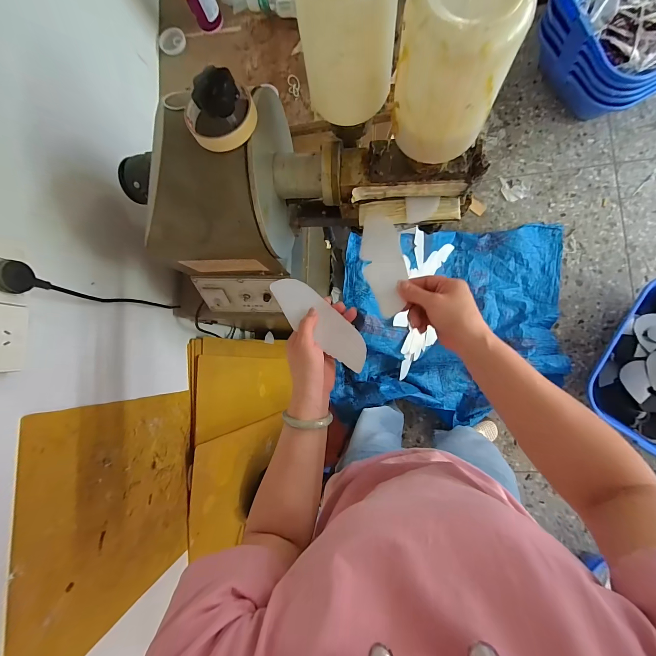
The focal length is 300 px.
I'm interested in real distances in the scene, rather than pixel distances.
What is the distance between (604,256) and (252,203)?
4.980 ft

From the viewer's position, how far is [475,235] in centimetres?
130.7

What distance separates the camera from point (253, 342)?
1.043 meters

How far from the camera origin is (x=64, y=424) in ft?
1.570

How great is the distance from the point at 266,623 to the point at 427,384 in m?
1.151

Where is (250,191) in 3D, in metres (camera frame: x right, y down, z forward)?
(-0.099, -0.174, 0.384)

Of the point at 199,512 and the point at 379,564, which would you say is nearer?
the point at 379,564

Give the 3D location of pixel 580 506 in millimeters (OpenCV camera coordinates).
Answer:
(253, 179, 304)

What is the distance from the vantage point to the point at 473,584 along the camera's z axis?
0.194 meters

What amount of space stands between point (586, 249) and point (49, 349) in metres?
1.743

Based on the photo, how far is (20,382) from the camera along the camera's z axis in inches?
16.44

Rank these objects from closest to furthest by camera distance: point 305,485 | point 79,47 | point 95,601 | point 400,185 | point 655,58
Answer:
point 305,485 → point 400,185 → point 95,601 → point 79,47 → point 655,58

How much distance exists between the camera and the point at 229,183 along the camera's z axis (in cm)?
37.9

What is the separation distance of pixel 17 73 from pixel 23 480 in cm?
61.2

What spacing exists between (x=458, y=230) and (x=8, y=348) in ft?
4.765

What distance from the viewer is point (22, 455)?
1.393ft

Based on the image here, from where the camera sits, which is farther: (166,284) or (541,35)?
(541,35)

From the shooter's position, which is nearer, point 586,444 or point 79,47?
point 586,444

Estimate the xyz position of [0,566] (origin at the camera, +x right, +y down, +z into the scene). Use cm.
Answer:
(-42.2, 30.7, 38.8)

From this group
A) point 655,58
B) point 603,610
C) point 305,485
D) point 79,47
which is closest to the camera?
point 603,610

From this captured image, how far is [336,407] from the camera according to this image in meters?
1.156

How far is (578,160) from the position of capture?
128.8 cm

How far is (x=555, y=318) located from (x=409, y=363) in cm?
64.3
